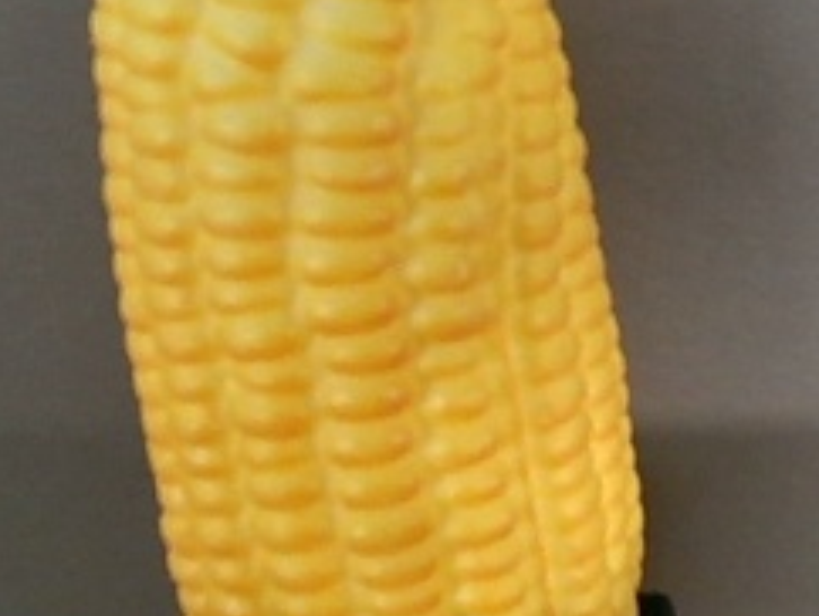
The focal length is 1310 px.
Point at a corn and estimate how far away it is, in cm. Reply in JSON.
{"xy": [353, 221], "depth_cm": 10.6}
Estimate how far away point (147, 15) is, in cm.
10.3
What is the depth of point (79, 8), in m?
0.142
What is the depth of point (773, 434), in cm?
15.9
